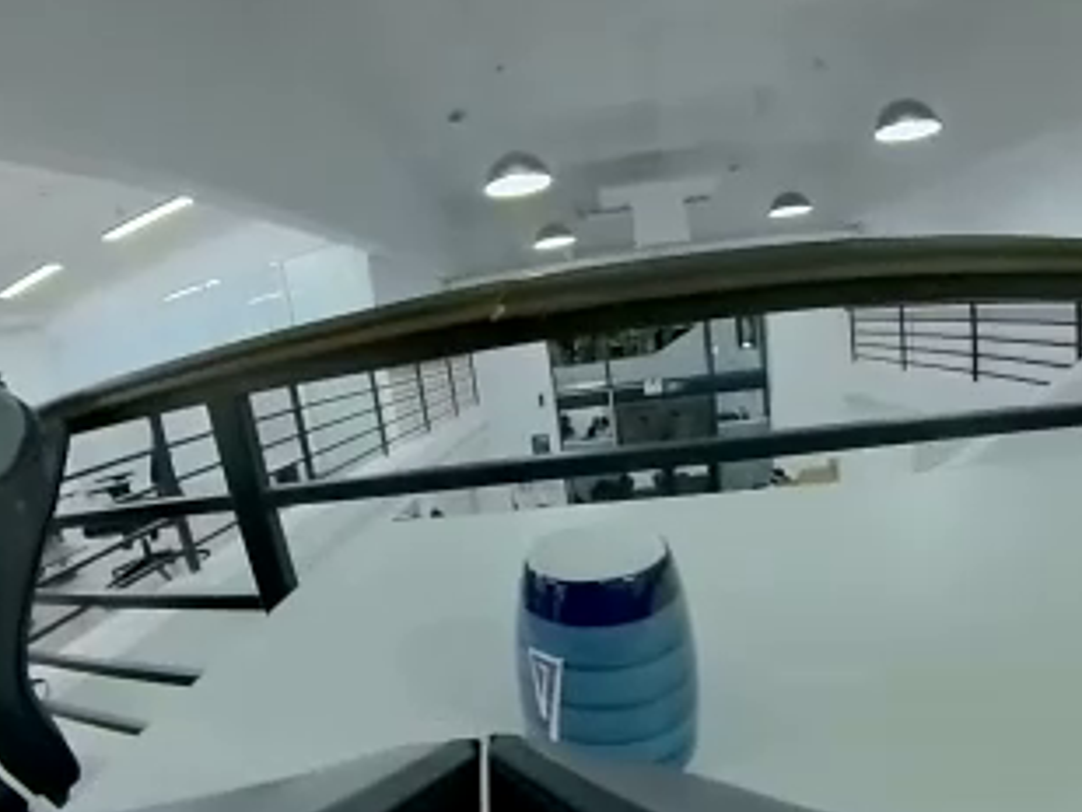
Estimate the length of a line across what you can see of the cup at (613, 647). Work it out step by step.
Physical span ≈ 6.8 cm
Edges: (516, 647), (695, 647)
Span in the image = 695 − 516 = 179 px
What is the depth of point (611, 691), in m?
0.181
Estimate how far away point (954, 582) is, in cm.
28.4
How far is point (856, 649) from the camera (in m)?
0.252
